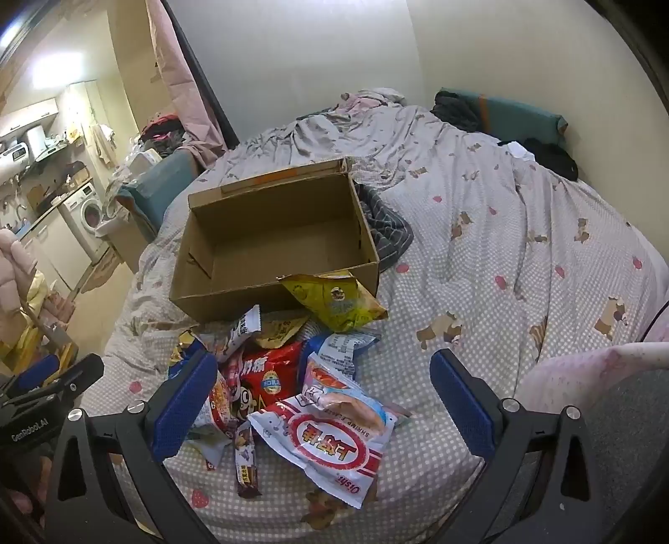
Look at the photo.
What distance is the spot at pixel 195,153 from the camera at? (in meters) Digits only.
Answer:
0.894
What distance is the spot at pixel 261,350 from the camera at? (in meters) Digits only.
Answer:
0.278
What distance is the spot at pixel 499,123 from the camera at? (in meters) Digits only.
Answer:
0.830
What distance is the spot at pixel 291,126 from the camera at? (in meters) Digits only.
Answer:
1.296
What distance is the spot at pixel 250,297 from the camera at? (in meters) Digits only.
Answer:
0.314
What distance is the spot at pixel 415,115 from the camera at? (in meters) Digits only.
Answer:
1.024
